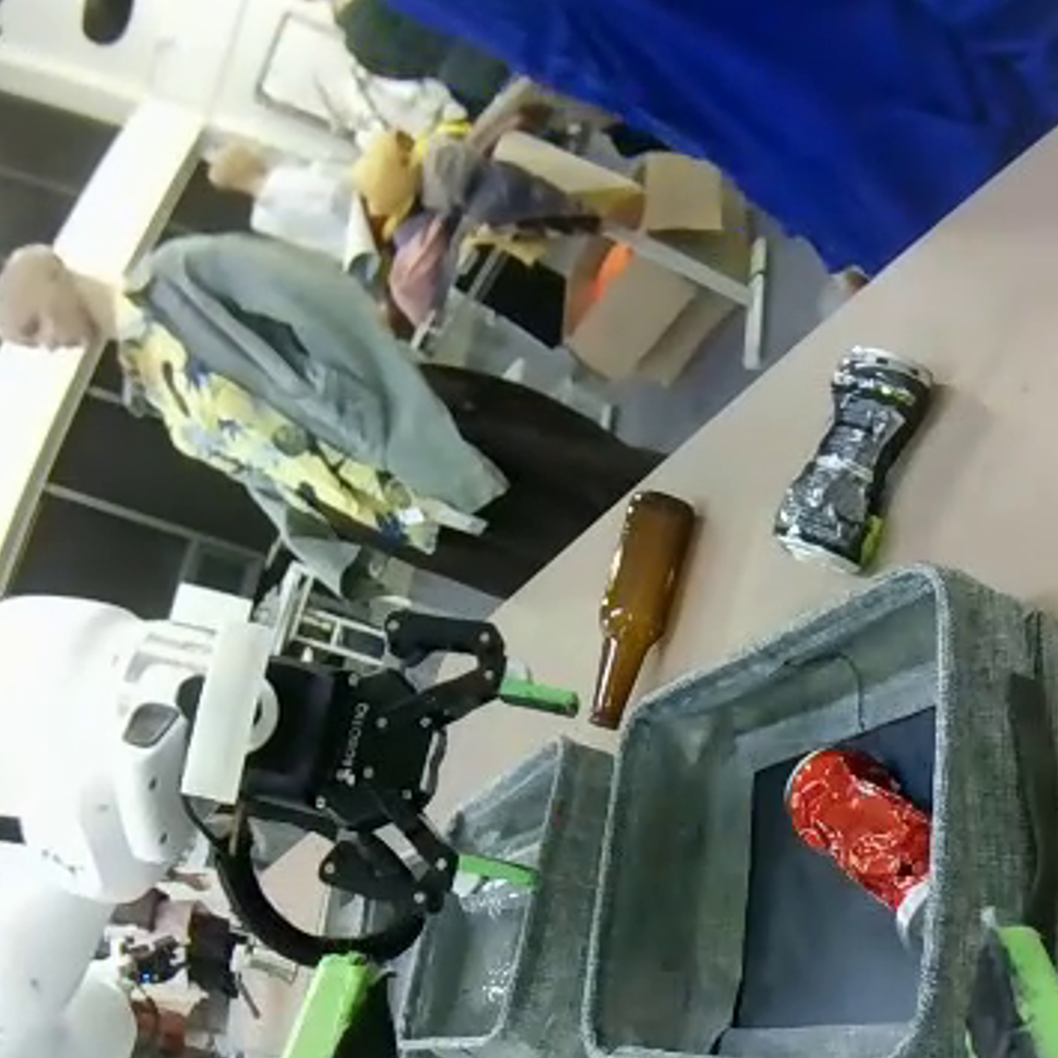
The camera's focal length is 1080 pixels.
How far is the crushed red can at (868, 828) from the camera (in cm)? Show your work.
Actual size ~ 4.6 cm
Edge pixels: (837, 863), (902, 793)
Size in pixels = sqrt((902 - 837)**2 + (863 - 793)**2) = 96 px
Distance = focal length * actual size / size in pixels = 1080 * 4.6 / 96 = 51.8 cm
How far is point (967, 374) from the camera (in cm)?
59.9
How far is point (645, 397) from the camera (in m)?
3.64
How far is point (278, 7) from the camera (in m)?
4.77
